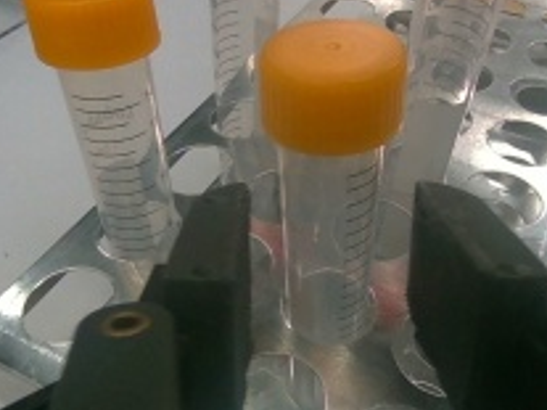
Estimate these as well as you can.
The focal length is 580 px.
[request] does point (175, 3) sit closer to the lens than point (59, 14) does
Return a boolean.
[reply] False
[request] What's the range from the camera to point (299, 33) (mm)?
[reply] 72 mm
[request] Which is nearer to us in this shot, point (93, 123) or point (231, 88)?
[reply] Point (93, 123)
[request] Quick check: how far is point (175, 3) from point (315, 390) (mm)?
[reply] 316 mm
[request] What's the depth to point (315, 390) (mm)?
[reply] 102 mm
[request] the depth at point (365, 342) (mm)?
[reply] 107 mm
[request] If I drew a straight line from point (93, 123) to point (365, 342), how long would it be (mm)?
[reply] 64 mm
